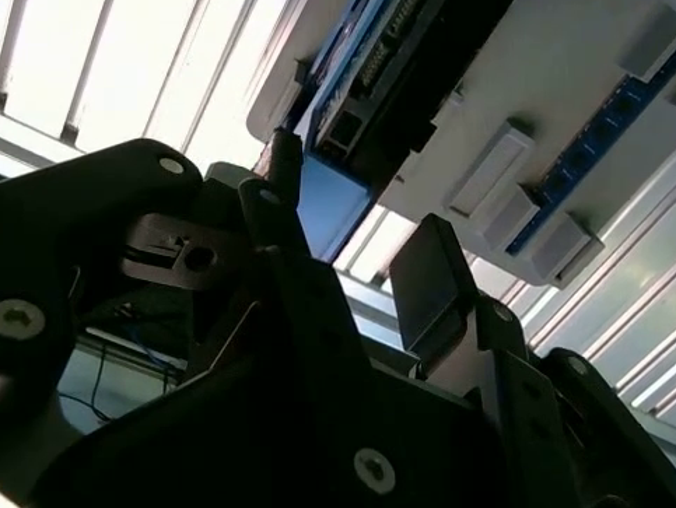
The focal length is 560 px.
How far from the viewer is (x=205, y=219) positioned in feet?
0.35

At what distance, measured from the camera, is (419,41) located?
12.9 centimetres

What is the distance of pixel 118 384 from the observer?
1.31 m

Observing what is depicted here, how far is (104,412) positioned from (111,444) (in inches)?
57.17

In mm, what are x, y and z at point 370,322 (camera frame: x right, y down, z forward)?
(21, 44, 365)

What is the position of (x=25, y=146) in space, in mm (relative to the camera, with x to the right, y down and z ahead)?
(-174, -60, 300)

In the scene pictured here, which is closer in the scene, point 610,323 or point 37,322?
point 37,322

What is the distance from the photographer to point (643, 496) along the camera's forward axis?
0.10 metres

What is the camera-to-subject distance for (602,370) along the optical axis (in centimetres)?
39.2

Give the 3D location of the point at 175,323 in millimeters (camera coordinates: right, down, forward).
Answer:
(-389, 167, 1315)

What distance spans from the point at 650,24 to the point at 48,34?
29.5 centimetres

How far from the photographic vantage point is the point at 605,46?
0.27 meters

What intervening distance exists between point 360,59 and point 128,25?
0.18 m

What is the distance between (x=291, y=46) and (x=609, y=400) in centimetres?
21.7

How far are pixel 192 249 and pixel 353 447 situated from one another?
5.1cm

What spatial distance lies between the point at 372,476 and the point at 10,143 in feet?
1.02

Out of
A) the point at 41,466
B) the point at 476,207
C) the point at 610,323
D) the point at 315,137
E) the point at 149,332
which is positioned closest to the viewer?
the point at 41,466

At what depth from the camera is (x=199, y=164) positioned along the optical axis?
308mm

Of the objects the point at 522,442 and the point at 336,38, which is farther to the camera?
the point at 336,38

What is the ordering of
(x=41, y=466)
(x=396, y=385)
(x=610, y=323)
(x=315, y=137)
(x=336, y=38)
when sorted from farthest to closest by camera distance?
(x=610, y=323), (x=336, y=38), (x=315, y=137), (x=396, y=385), (x=41, y=466)

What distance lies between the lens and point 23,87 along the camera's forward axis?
28.3cm

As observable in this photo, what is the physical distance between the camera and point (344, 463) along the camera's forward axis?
6.5 cm

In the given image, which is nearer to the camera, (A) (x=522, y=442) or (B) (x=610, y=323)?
(A) (x=522, y=442)
